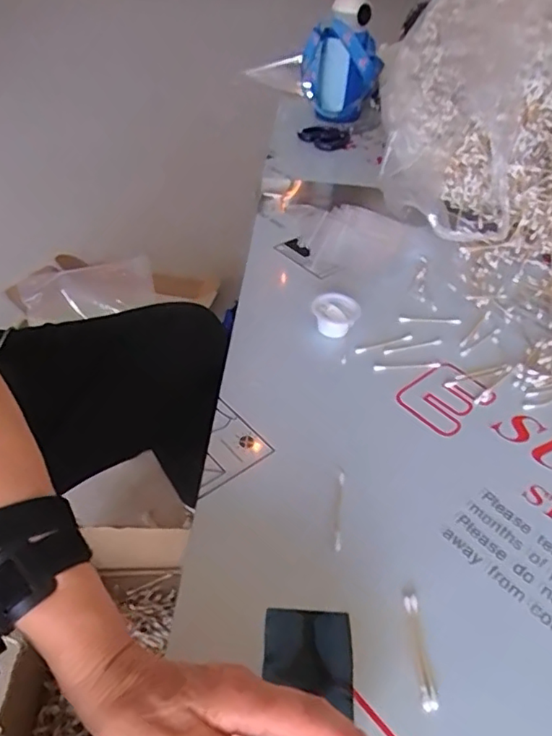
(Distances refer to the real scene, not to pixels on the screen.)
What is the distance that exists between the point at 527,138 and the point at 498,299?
0.251 m

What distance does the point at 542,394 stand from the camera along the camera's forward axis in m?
0.571

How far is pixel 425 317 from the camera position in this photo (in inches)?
26.00

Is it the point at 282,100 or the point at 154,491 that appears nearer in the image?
the point at 154,491

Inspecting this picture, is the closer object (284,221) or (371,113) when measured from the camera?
(284,221)

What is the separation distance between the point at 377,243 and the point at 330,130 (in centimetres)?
43.6

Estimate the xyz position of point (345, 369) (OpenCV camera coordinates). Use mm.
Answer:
(73, 2, 593)

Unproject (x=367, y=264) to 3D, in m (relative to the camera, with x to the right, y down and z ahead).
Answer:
(0.118, -0.133, 0.727)

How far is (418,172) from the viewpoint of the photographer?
828 millimetres

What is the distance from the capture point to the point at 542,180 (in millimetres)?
756

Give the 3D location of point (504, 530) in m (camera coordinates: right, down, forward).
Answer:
(0.187, 0.132, 0.458)

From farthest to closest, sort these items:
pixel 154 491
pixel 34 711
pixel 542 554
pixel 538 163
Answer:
pixel 154 491 → pixel 538 163 → pixel 34 711 → pixel 542 554

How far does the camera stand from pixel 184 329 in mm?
618

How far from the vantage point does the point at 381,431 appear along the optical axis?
0.534 meters

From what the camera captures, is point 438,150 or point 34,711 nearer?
point 34,711

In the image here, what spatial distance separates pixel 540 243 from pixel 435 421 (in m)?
0.363

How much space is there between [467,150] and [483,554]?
1.825 feet

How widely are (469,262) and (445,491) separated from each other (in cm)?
38.1

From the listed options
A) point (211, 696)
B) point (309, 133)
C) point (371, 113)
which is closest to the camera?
point (211, 696)

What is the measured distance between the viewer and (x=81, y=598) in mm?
303

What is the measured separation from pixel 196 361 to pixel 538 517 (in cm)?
36.9

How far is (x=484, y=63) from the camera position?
2.373 ft

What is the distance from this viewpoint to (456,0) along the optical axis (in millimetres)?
779
